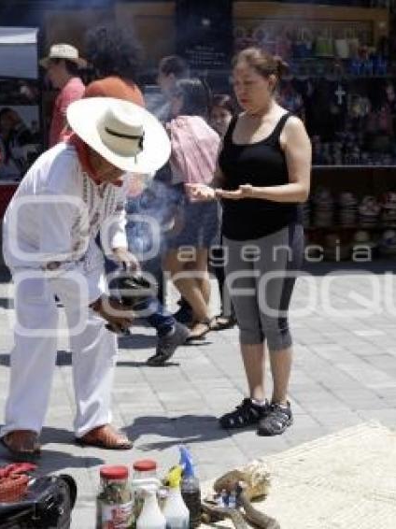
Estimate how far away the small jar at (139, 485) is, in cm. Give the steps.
Endpoints: (132, 463), (137, 519)
Physical size ≈ 20.6 cm
Apparent size = √((137 - 132)² + (519 - 463)²) = 56 px
Focal length ≈ 960 px
Distance from the camera = focal length × physical size / apparent size = 960 × 20.6 / 56 = 353.1 cm
